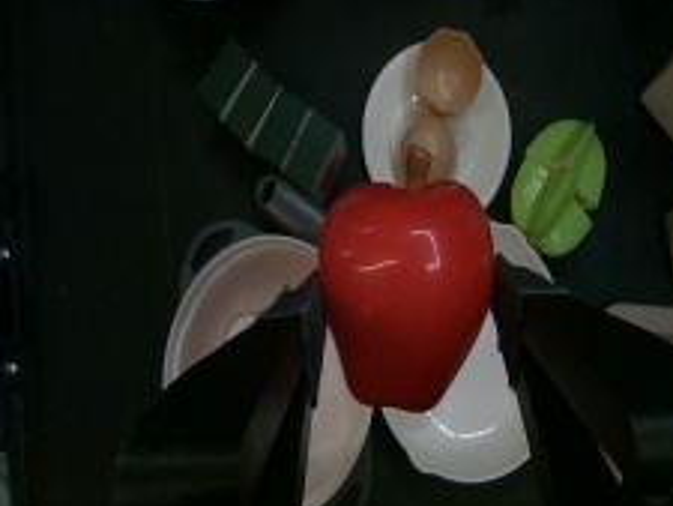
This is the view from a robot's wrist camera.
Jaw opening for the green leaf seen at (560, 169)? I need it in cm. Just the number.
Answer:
5.4
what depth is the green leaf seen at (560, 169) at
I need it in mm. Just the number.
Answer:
304
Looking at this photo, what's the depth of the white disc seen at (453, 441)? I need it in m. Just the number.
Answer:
0.284
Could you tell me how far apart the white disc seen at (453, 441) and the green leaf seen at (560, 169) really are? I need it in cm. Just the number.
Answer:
14.7
